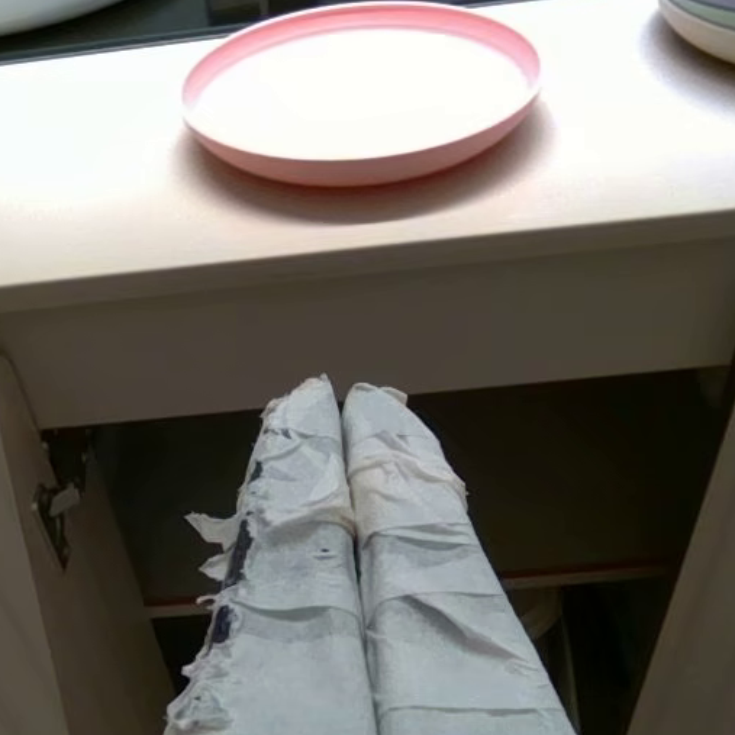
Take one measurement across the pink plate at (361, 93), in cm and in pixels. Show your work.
Actual size ≈ 19.8 cm
Edges: (184, 106), (539, 81)
Apparent size = √((539 − 184)² + (106 − 81)²) = 356 px
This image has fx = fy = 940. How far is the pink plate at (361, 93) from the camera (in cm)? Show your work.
Distance from the camera = focal length × actual size ÷ apparent size = 940 × 19.8 ÷ 356 = 52.3 cm
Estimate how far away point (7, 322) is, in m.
0.470
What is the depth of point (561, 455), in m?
0.887
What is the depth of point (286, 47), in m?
0.572
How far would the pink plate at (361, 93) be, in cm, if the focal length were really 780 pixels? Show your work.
Distance from the camera = focal length × actual size ÷ apparent size = 780 × 19.8 ÷ 356 = 43.4 cm
